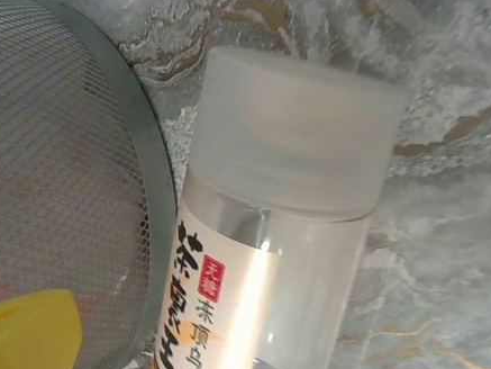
tool tip to the bottle along axis	2.8 centimeters.
shift to point the fingers at the bottle	0.0 centimeters to the left / 2.6 centimeters up.
